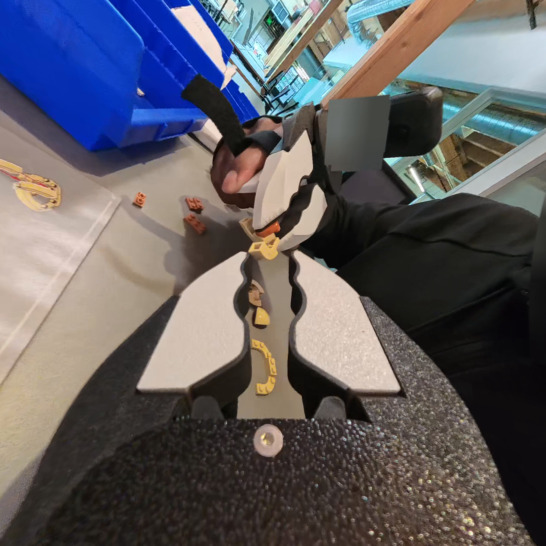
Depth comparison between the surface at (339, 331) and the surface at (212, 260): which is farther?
The surface at (212, 260)
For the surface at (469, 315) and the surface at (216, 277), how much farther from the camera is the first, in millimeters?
152 millimeters
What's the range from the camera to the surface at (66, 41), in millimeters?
165 millimeters
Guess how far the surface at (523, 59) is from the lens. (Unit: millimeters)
2310 millimeters
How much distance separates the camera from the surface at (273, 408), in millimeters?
205 millimeters
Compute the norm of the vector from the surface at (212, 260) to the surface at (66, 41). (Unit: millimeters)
186 millimeters
